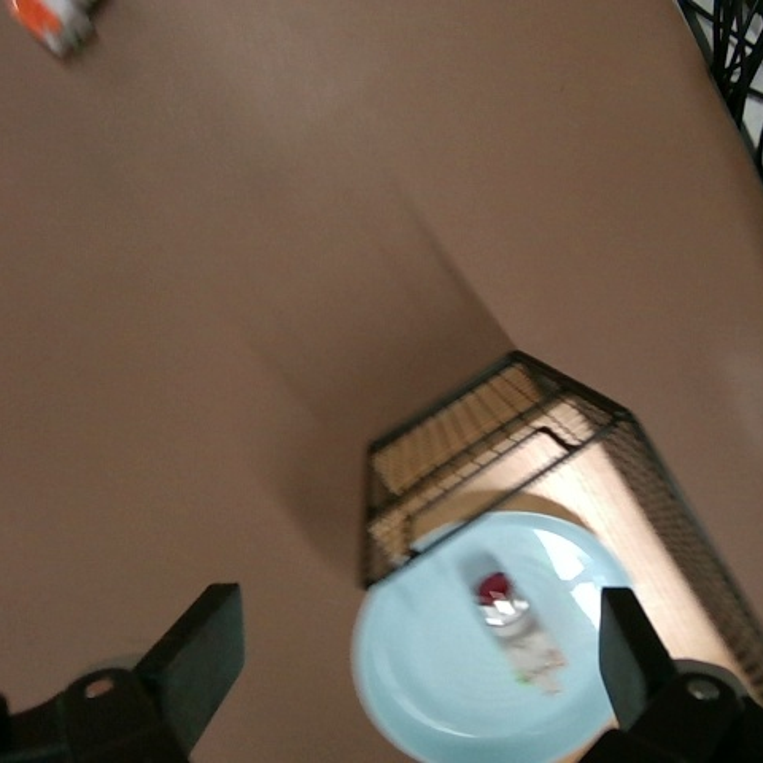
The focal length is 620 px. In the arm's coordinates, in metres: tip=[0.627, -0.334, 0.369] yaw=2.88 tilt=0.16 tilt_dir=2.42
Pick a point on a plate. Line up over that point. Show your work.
Plate: pixel (442, 692)
Spot straight below the gripper: (387, 394)
Error right in the picture: about 0.026 m
Error up in the picture: about -0.181 m
Picture right, in the arm's axes = (cos(yaw), sin(yaw)) = (cos(2.88), sin(2.88)) = (-0.966, 0.259)
Picture up, in the arm's axes = (-sin(yaw), cos(yaw)) = (-0.259, -0.966)
Move = error right * picture right + error up * picture up = 0.026 * (-0.966, 0.259) + (-0.181) * (-0.259, -0.966) = (0.022, 0.182) m
New position = tip + move = (0.627, -0.334) + (0.022, 0.182) = (0.649, -0.152) m
Distance to move = sqrt(0.022^2 + 0.182^2) = 0.183 m
Lined up before moving (within 0.02 m)? 0.183 >= 0.02, so no
